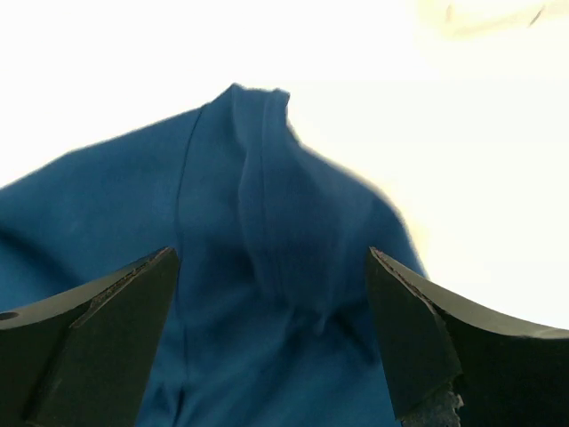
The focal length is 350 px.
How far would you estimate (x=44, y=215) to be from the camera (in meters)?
0.183

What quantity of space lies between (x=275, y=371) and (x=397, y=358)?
11.4 cm

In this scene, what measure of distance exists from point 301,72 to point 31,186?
0.504ft

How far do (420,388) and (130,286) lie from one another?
8.7 centimetres

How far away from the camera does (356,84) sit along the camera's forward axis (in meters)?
0.183

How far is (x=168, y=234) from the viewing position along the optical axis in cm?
18.6

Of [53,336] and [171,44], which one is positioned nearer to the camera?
[53,336]

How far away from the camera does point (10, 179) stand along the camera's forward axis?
0.185 m

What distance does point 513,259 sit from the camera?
0.206 meters

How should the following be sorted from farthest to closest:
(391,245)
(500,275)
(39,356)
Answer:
(500,275)
(391,245)
(39,356)

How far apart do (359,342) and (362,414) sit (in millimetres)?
50

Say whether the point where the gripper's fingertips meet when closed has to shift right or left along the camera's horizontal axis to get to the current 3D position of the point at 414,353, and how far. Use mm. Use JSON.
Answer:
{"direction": "right", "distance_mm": 42}

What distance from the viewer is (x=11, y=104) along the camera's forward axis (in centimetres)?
17.8

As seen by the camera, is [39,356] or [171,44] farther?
[171,44]

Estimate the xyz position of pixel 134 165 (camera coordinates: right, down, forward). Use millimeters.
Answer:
(-79, -28, 182)

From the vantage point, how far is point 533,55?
18.4 cm

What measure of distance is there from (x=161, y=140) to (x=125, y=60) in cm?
4.4

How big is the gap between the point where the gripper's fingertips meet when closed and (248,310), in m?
0.054

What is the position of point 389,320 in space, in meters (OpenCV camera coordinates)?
(0.035, 0.034, 0.116)

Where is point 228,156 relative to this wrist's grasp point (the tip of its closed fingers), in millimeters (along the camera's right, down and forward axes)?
(-23, -49, 30)

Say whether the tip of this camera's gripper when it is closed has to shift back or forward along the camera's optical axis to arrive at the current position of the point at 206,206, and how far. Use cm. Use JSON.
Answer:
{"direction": "forward", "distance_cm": 3.3}

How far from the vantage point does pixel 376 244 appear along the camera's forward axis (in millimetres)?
168

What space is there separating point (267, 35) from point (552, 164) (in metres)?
0.174

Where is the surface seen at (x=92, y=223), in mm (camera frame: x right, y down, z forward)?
(-104, 3, 187)

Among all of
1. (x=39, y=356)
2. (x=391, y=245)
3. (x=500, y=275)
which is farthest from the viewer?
(x=500, y=275)

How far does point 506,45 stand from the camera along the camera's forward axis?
0.598 feet

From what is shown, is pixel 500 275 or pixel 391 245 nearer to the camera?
pixel 391 245
